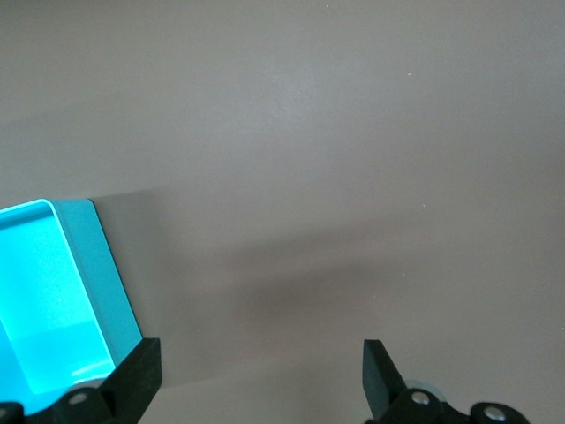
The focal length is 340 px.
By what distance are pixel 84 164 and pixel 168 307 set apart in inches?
10.33

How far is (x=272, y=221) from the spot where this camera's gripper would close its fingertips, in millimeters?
375

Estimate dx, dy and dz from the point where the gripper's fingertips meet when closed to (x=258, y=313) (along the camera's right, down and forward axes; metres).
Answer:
(-0.034, 0.098, 0.401)

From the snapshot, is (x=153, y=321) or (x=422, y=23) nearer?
(x=422, y=23)

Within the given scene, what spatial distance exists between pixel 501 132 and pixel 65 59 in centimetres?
65.2

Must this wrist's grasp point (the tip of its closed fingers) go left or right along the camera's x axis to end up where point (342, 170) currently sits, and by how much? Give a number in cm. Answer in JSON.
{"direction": "right", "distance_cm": 9.6}

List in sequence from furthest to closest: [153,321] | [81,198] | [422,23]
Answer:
[153,321]
[81,198]
[422,23]

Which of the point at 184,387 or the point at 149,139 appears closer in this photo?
the point at 149,139

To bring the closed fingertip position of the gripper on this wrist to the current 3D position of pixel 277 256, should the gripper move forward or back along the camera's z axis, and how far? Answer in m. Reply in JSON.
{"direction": "forward", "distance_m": 0.382}

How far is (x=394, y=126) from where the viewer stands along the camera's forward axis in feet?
1.656

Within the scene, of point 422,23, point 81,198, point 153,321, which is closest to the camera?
point 422,23

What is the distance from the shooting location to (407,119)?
1.649ft

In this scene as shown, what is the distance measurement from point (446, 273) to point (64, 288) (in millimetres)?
626

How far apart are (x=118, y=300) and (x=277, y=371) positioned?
0.286 metres

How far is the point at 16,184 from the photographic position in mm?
533

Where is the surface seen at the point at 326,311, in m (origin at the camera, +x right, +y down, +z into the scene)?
(0.067, 0.157, 0.562)

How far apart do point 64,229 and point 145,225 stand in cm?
11.6

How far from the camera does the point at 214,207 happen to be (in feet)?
1.749

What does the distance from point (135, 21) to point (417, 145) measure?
0.447 meters

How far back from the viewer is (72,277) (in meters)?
0.559

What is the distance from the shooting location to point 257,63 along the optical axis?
0.492 metres

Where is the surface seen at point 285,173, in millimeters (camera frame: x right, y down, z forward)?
(1, -64, 521)

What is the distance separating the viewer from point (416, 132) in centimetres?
50.6

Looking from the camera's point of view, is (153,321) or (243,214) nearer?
(243,214)

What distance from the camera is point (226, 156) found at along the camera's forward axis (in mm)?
518

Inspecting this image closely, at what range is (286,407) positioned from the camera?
1.962 ft

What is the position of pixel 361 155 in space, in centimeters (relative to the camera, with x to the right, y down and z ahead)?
(11.5, -9.0, 51.4)
